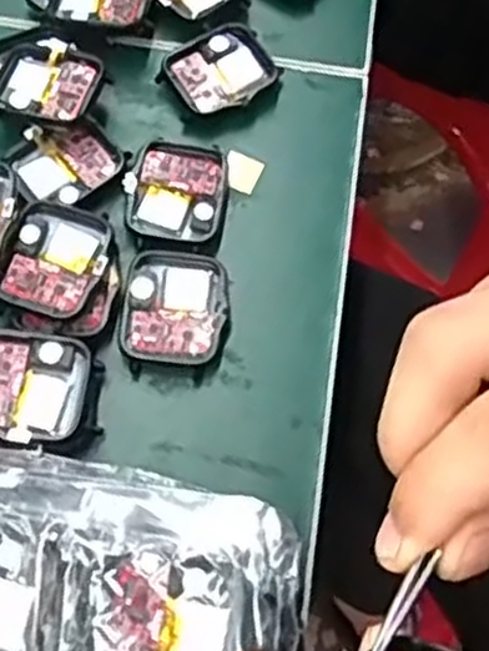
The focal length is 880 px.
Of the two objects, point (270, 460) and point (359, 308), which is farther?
point (359, 308)

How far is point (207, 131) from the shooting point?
363 millimetres

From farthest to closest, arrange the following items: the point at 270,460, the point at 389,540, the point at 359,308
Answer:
the point at 359,308 → the point at 270,460 → the point at 389,540

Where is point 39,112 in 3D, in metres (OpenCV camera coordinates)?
(-0.082, -0.085, 0.340)

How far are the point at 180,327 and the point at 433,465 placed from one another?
0.142 meters

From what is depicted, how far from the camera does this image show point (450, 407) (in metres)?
0.213

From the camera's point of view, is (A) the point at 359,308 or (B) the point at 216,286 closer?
(B) the point at 216,286

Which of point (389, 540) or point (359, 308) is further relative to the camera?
point (359, 308)

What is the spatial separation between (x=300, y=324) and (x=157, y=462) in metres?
0.073

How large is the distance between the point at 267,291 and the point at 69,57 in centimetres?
12.7

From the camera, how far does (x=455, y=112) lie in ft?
2.556

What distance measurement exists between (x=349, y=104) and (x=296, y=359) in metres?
0.116

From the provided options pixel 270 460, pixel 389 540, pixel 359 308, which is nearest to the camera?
pixel 389 540

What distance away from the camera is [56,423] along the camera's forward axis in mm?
308

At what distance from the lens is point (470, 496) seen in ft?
0.663

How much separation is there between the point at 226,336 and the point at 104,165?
3.36 inches

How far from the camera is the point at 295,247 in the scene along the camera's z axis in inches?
13.76

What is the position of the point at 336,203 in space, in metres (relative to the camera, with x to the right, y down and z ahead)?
(0.037, -0.050, 0.354)

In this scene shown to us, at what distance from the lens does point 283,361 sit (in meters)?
0.335

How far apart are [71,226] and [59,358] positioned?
0.167 feet

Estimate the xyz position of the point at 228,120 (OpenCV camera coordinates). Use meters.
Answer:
(-0.007, -0.087, 0.366)

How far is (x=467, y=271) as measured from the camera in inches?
38.23

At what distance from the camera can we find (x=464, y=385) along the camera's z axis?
0.695 ft
